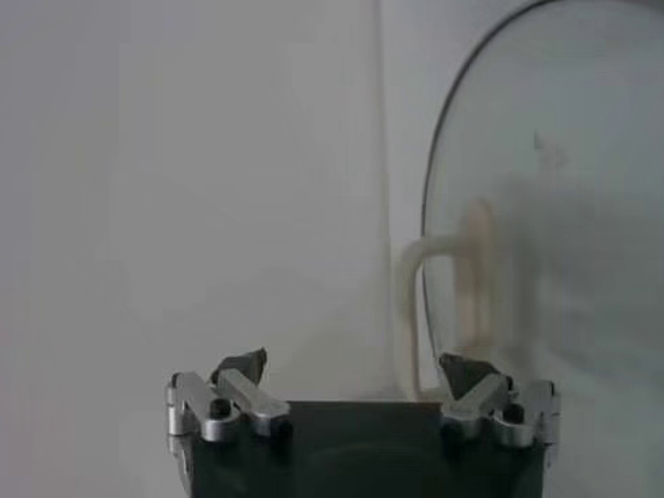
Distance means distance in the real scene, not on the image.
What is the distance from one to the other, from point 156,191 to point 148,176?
1.5 centimetres

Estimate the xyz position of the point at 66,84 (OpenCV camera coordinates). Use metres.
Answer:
(-0.233, -0.144, 0.390)

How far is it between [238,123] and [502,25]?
27.1 cm

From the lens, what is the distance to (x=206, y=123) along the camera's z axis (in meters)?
0.416

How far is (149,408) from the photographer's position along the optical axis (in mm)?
479

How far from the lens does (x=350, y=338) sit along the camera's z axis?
492 mm

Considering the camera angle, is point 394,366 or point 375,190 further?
point 394,366

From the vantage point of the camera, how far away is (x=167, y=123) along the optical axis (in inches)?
16.17

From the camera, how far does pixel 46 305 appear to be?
435 mm

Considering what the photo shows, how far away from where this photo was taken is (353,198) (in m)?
0.453

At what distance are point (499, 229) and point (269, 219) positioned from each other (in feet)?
0.868

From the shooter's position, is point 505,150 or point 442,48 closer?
point 505,150

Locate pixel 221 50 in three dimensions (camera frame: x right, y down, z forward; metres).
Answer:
(-0.100, -0.179, 0.402)

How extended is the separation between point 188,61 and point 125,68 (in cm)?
5.5

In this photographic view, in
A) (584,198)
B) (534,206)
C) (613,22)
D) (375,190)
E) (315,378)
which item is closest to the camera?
(613,22)

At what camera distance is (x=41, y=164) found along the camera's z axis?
0.403m

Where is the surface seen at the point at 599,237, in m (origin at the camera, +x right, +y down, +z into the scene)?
(0.099, -0.004, 0.162)

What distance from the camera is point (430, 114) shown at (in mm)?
313

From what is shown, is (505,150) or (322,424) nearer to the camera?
(322,424)

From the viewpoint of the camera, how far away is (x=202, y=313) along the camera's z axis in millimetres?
461

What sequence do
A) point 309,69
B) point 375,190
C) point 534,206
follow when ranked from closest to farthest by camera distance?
point 534,206, point 309,69, point 375,190

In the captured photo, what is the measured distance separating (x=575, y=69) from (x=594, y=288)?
83 mm

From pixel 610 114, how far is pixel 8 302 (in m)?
0.504
